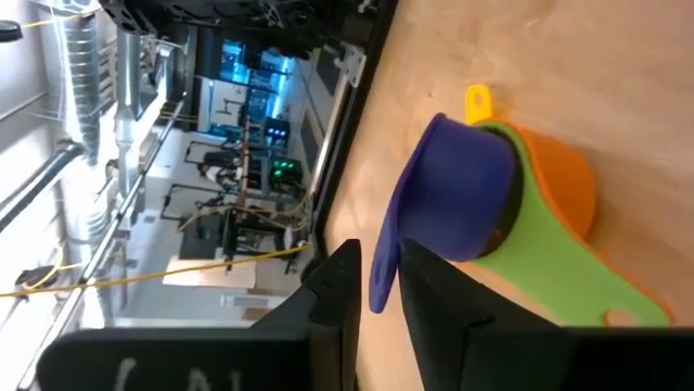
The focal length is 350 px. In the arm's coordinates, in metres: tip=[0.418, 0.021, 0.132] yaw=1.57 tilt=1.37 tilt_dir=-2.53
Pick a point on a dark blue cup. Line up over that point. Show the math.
Dark blue cup: at (461, 201)
Where the gripper would land: (605, 291)
Gap right in the picture ≈ -0.013 m
Gap up in the picture ≈ 0.039 m
Picture right, in the arm's axes = (cos(yaw), sin(yaw)) = (cos(1.57), sin(1.57)) = (0.001, 1.000)
Picture up, in the arm's axes = (-sin(yaw), cos(yaw)) = (-1.000, 0.001)
Move = gap right × picture right + gap up × picture up = -0.013 × (0.001, 1.000) + 0.039 × (-1.000, 0.001) = (-0.039, -0.013) m
New position = tip + move = (0.418, 0.021) + (-0.039, -0.013) = (0.379, 0.008) m
Length of the move = √((-0.039)² + (-0.013)²) = 0.041 m
Already lined up (within 0.02 m)? 0.041 ≥ 0.02, so no
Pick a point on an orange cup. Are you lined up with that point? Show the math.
Orange cup: at (569, 186)
Where the gripper would land: (605, 291)
Gap right in the picture ≈ -0.003 m
Gap up in the picture ≈ 0.054 m
Picture right, in the arm's axes = (cos(yaw), sin(yaw)) = (cos(1.57), sin(1.57)) = (0.001, 1.000)
Picture up, in the arm's axes = (-sin(yaw), cos(yaw)) = (-1.000, 0.001)
Move = gap right × picture right + gap up × picture up = -0.003 × (0.001, 1.000) + 0.054 × (-1.000, 0.001) = (-0.054, -0.003) m
New position = tip + move = (0.418, 0.021) + (-0.054, -0.003) = (0.364, 0.018) m
Length of the move = √((-0.054)² + (-0.003)²) = 0.054 m
Lined up (within 0.02 m)? 0.054 ≥ 0.02, so no
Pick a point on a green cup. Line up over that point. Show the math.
Green cup: at (542, 261)
Where the gripper would land: (605, 291)
Gap right in the picture ≈ -0.015 m
Gap up in the picture ≈ 0.017 m
Picture right, in the arm's axes = (cos(yaw), sin(yaw)) = (cos(1.57), sin(1.57)) = (0.001, 1.000)
Picture up, in the arm's axes = (-sin(yaw), cos(yaw)) = (-1.000, 0.001)
Move = gap right × picture right + gap up × picture up = -0.015 × (0.001, 1.000) + 0.017 × (-1.000, 0.001) = (-0.017, -0.015) m
New position = tip + move = (0.418, 0.021) + (-0.017, -0.015) = (0.401, 0.006) m
Length of the move = √((-0.017)² + (-0.015)²) = 0.023 m
Already lined up (within 0.02 m)? 0.023 ≥ 0.02, so no
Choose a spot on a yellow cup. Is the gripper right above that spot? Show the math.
Yellow cup: at (476, 103)
Where the gripper would land: (605, 291)
Gap right in the picture ≈ -0.052 m
Gap up in the picture ≈ 0.168 m
Picture right, in the arm's axes = (cos(yaw), sin(yaw)) = (cos(1.57), sin(1.57)) = (0.001, 1.000)
Picture up, in the arm's axes = (-sin(yaw), cos(yaw)) = (-1.000, 0.001)
Move = gap right × picture right + gap up × picture up = -0.052 × (0.001, 1.000) + 0.168 × (-1.000, 0.001) = (-0.168, -0.052) m
New position = tip + move = (0.418, 0.021) + (-0.168, -0.052) = (0.250, -0.031) m
Length of the move = √((-0.168)² + (-0.052)²) = 0.176 m
Lined up (within 0.02 m)? 0.176 ≥ 0.02, so no
